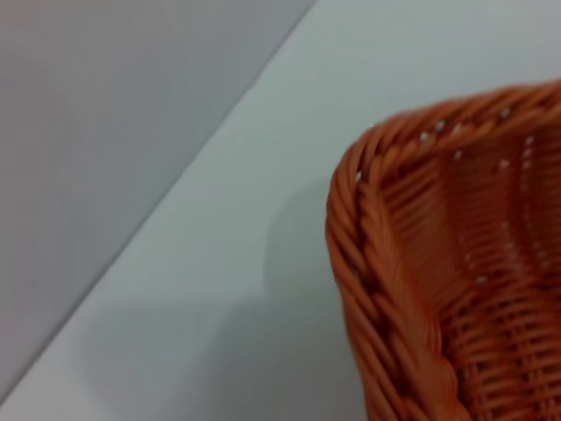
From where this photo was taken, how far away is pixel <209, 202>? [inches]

Approximately 12.9 in.

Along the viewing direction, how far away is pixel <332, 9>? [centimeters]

About 39.1 cm.

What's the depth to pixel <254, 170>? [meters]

About 0.335 m from the camera.

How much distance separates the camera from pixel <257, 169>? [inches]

About 13.2 in from the camera.

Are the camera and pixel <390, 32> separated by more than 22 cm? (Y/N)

Y

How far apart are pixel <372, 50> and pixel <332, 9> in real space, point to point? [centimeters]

About 3.6 cm apart.

